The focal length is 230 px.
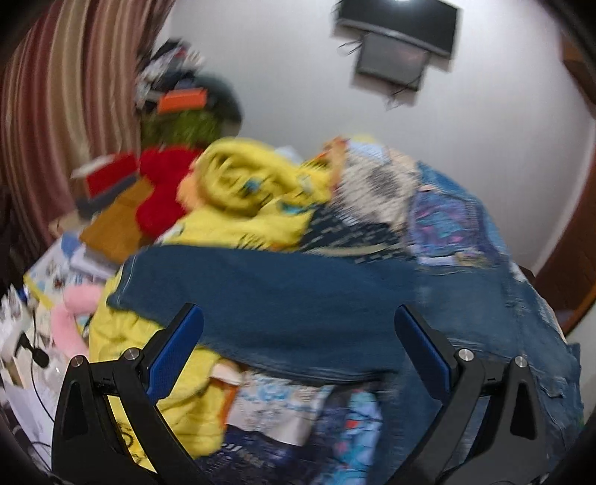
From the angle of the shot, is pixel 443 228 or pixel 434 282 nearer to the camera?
pixel 434 282

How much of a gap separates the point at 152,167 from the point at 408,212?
0.614 metres

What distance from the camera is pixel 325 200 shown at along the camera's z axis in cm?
47.0

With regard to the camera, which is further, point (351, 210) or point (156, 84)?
point (156, 84)

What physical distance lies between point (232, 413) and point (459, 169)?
1629 mm

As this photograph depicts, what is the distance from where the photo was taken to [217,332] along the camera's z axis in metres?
0.222

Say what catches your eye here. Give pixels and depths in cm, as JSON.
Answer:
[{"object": "yellow garment", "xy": [242, 197], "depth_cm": 38.1}]

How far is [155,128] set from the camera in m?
1.002

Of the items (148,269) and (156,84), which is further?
(156,84)

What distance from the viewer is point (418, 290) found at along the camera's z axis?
0.289 meters

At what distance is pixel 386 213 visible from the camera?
0.521 meters

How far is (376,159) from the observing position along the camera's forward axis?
0.576 meters

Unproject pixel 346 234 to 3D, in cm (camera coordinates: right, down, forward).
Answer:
(8.6, -1.3, 38.9)

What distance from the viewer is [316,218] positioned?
15.39 inches

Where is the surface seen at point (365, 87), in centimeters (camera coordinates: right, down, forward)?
(38.7, -88.4, 104.2)

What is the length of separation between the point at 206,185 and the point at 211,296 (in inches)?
8.69

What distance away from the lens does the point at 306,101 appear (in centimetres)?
117.2

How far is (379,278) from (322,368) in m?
0.146
